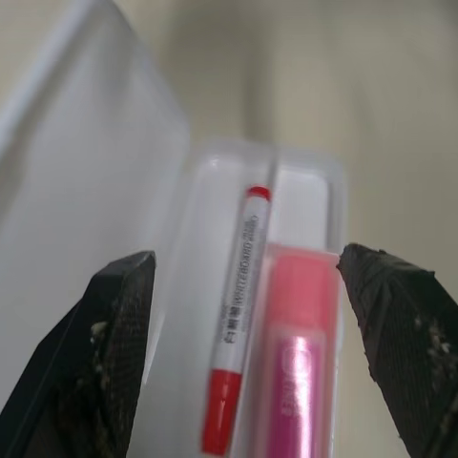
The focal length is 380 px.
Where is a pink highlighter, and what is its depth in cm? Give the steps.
Location: (300, 334)
Edges: (263, 352), (334, 357)
Size in the image = √((334 − 263)² + (357 − 352)²) = 71 px
Physical size ≈ 3.1 cm
Distance = focal length × physical size ÷ size in the image = 380 × 3.1 ÷ 71 = 16.6 cm
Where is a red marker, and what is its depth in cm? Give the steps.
Location: (232, 339)
Edges: (220, 317), (249, 322)
Size in the image = √((249 − 220)² + (322 − 317)²) = 29 px
Physical size ≈ 1.4 cm
Distance = focal length × physical size ÷ size in the image = 380 × 1.4 ÷ 29 = 18.3 cm
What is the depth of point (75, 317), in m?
0.069
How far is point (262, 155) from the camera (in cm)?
22.0
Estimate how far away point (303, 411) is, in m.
0.150
